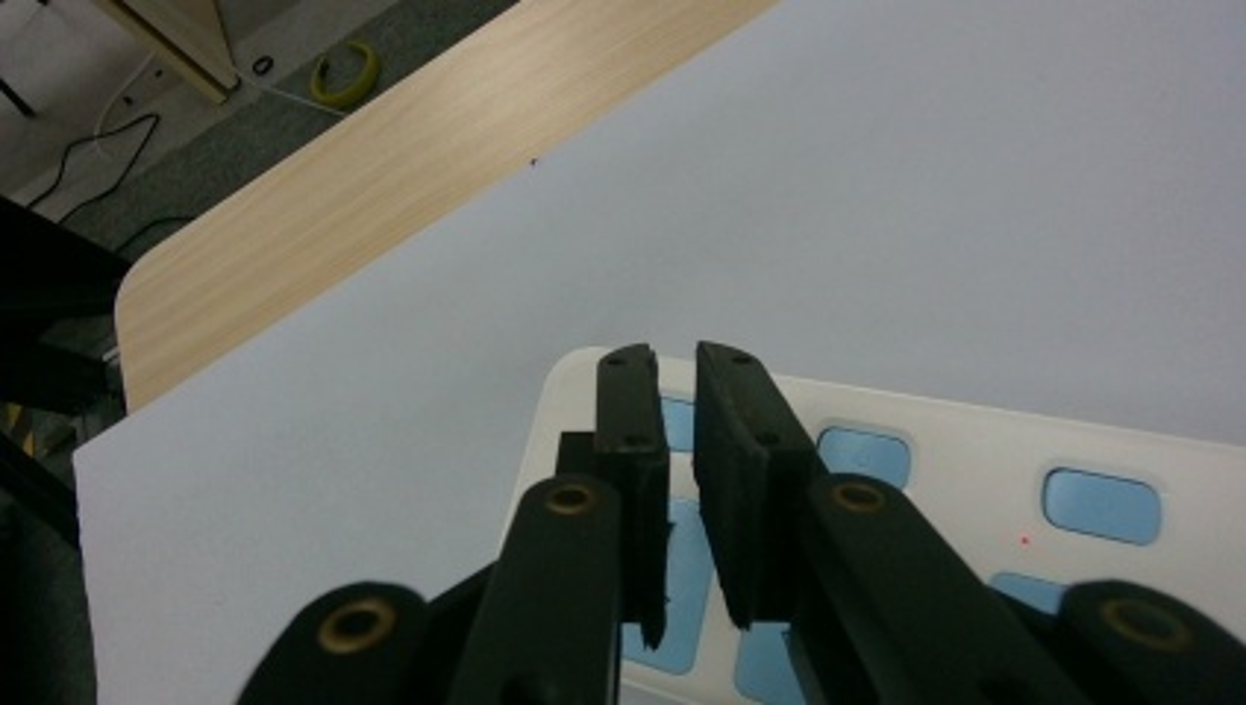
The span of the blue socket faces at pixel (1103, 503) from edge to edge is 1.2 cm.
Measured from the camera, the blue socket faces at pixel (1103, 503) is 11.6 cm away.
